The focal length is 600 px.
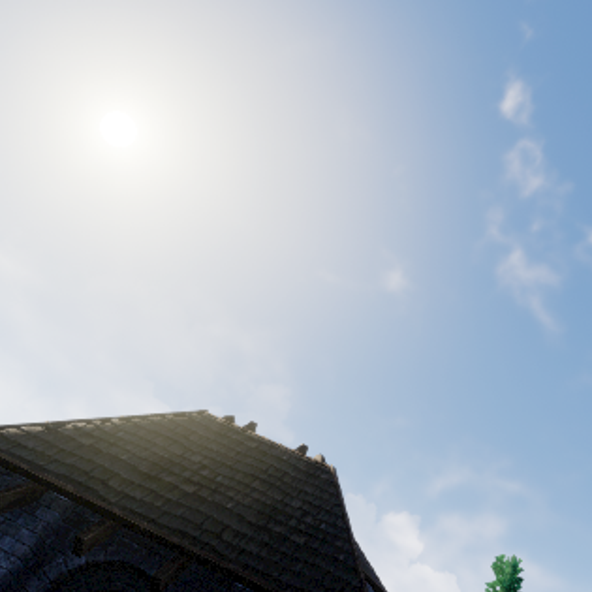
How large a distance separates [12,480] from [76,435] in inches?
50.1

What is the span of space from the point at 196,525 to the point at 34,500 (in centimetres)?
238

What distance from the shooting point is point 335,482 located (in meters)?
11.0

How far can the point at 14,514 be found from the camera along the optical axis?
9.15 m

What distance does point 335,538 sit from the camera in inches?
368

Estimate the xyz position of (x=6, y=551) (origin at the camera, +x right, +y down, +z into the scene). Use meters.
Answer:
(-3.92, 3.59, 8.74)

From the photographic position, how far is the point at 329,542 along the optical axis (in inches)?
364

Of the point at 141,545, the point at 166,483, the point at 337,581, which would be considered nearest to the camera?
the point at 337,581

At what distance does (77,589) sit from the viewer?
8747mm

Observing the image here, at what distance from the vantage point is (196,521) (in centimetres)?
902

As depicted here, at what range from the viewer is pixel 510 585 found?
446 inches

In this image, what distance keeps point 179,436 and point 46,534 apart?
2833 millimetres

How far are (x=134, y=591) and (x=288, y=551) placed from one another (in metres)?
2.21

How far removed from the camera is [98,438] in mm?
10674

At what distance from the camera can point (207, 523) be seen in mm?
9012

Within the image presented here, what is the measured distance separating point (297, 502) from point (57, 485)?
367cm

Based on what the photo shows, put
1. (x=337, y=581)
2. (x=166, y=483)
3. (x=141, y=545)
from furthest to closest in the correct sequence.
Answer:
(x=166, y=483)
(x=141, y=545)
(x=337, y=581)

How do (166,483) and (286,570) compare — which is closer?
(286,570)

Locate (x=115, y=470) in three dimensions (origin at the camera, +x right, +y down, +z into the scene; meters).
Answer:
(-2.77, 2.82, 9.83)

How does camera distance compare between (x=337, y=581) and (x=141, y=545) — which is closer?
(x=337, y=581)

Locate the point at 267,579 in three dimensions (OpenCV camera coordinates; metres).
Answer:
(-0.35, 3.93, 8.11)

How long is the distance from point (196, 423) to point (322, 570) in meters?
4.44

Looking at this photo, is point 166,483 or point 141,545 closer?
point 141,545
